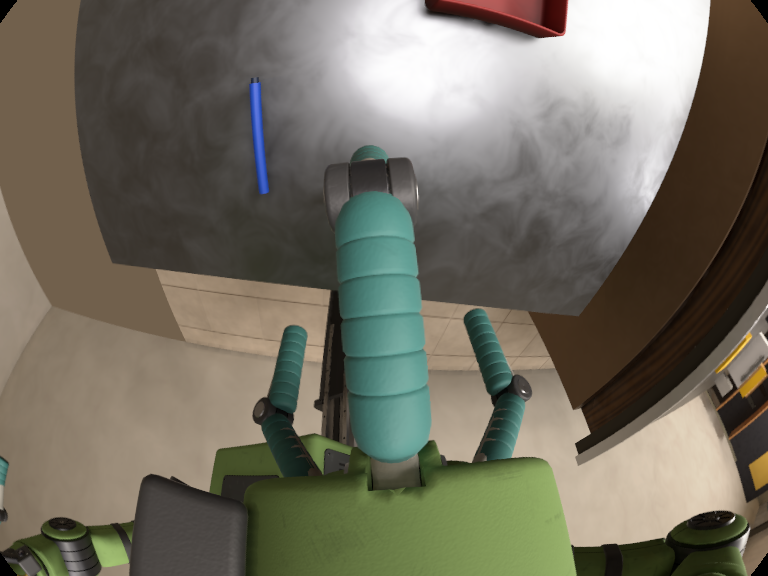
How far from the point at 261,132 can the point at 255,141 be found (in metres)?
0.011

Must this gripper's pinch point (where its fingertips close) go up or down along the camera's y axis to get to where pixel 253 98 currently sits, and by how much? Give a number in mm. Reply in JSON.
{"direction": "up", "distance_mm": 184}

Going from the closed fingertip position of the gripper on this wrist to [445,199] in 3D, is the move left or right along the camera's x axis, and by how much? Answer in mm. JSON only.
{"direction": "right", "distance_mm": 74}

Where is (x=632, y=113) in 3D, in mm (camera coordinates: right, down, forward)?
(333, -234, 217)

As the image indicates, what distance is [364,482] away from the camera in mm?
35

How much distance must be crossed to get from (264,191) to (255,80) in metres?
0.124

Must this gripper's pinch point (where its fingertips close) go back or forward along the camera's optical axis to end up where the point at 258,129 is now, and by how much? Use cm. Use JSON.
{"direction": "forward", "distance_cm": 10.2}

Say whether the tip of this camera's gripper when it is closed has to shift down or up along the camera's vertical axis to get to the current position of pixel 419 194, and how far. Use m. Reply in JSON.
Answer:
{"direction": "up", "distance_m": 0.105}

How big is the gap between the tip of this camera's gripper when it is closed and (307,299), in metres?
1.498

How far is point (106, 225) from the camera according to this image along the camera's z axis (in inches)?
11.11

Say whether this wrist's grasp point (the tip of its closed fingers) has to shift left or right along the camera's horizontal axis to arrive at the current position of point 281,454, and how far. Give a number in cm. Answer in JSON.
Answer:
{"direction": "left", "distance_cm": 3.7}

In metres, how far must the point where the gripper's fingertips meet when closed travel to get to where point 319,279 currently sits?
0.267

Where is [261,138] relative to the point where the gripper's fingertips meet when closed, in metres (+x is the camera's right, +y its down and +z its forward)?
(-0.125, -0.152, 0.110)

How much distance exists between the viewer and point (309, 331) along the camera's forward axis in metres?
1.751

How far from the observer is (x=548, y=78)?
0.210 metres

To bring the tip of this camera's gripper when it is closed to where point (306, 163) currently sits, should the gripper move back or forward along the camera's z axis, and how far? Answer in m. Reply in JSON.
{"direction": "forward", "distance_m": 0.143}

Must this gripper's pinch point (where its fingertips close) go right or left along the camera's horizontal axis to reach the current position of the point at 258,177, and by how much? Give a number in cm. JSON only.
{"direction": "left", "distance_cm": 13.5}

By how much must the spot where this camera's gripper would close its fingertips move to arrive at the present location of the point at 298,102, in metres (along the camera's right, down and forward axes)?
(-0.084, -0.184, 0.098)

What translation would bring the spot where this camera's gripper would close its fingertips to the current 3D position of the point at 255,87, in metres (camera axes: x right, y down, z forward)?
(-0.124, -0.193, 0.072)
